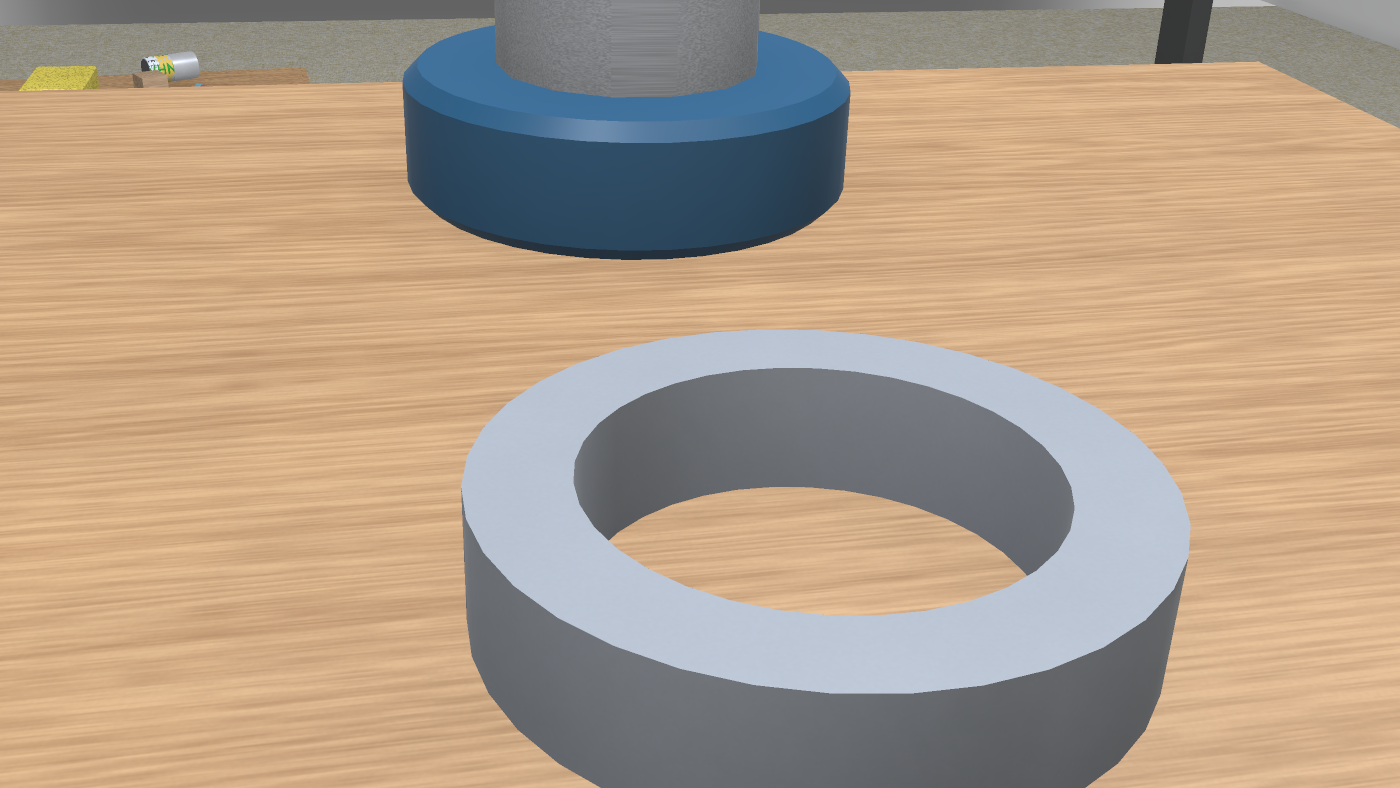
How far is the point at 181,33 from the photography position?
4255 mm

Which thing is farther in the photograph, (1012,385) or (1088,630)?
(1012,385)

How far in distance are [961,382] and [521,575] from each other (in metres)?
0.095

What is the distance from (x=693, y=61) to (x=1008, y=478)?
0.168m

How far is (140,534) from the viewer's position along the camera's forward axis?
25.8cm

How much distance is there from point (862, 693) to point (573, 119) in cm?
21.0

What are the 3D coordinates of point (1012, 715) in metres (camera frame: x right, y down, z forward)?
(0.039, 0.040, 0.193)

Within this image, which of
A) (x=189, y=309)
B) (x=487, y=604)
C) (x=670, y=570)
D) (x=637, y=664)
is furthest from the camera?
(x=189, y=309)

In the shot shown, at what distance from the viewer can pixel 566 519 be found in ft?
0.724

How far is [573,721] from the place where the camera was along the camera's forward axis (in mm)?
204

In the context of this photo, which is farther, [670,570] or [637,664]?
[670,570]

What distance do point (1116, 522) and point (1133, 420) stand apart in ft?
0.291

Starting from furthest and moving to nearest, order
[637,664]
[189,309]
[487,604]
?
1. [189,309]
2. [487,604]
3. [637,664]

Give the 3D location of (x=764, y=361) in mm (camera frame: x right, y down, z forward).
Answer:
(11, -6, 271)

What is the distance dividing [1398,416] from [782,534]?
139 millimetres

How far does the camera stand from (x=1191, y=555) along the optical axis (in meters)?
0.263

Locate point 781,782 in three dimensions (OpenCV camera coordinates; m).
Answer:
(0.010, 0.049, 0.193)

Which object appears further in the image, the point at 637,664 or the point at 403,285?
the point at 403,285

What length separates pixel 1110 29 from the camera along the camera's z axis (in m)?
4.667

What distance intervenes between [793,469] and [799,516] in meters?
0.011

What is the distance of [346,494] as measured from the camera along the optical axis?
0.272m

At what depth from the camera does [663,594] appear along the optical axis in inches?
8.04

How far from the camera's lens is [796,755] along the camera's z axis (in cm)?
19.1
